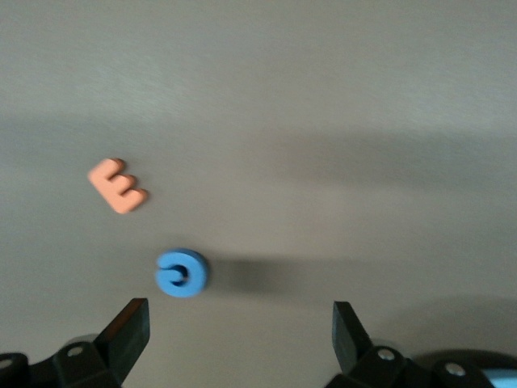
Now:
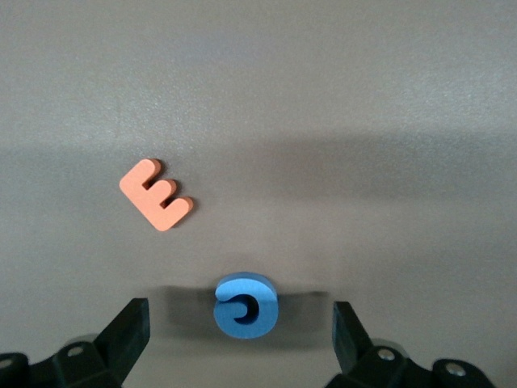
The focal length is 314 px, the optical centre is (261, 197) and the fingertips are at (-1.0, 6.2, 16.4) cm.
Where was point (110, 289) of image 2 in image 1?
[72, 255]
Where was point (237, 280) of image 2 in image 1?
[175, 254]
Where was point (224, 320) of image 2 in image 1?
[163, 282]
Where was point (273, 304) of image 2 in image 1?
[201, 273]
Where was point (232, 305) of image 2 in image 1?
[169, 272]
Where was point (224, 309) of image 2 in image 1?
[163, 274]
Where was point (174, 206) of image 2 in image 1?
[131, 196]
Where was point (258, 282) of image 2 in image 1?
[191, 257]
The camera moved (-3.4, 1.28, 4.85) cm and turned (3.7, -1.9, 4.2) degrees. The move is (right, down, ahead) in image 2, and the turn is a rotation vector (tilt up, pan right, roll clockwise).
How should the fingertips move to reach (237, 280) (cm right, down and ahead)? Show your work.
Same point in image 1: (175, 254)
Lens distortion: small
Without the rotation = (175, 254) rotated by (-3.7, 1.9, -4.2) degrees = (190, 280)
Disparity in x = 190 - 237 = -47 px
Pixels from centre = 190 - 261 = -71 px
Depth = (focal length × move right - pixels from centre × move ahead) / disparity = (314 × (-3.4) - (-71) × 4.85) / (-47) = (-1067.6 - (-344.35)) / (-47) = -723.25 / (-47) = 15.4 cm
Right of the camera = (x - centre x) × depth / focal length = (237 - 261) × 15.4 / 314 = -1.2 cm
Down from the camera = (y - centre y) × depth / focal length = (280 - 197) × 15.4 / 314 = 4.1 cm
From the fingertips = (right, down, depth) - fingertips = (-1.2, 4.1, 15.4) - (-1.0, 6.2, 16.4) = (-0.2, -2.1, -1.0) cm
Between the fingers? no
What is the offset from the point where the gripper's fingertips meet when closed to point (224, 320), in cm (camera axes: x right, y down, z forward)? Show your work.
Same point in image 1: (163, 282)
Lens distortion: small
Without the rotation = (163, 282) rotated by (-3.7, 1.9, -4.2) degrees = (180, 310)
Disparity in x = 180 - 224 = -44 px
Pixels from centre = 180 - 261 = -81 px
Depth = (focal length × move right - pixels from centre × move ahead) / disparity = (314 × (-3.4) - (-81) × 4.85) / (-44) = (-1067.6 - (-392.85)) / (-44) = -674.75 / (-44) = 15.3 cm
Right of the camera = (x - centre x) × depth / focal length = (224 - 261) × 15.3 / 314 = -1.8 cm
Down from the camera = (y - centre y) × depth / focal length = (320 - 197) × 15.3 / 314 = 6.0 cm
From the fingertips = (right, down, depth) - fingertips = (-1.8, 6.0, 15.3) - (-1.0, 6.2, 16.4) = (-0.8, -0.2, -1.1) cm
Between the fingers? yes
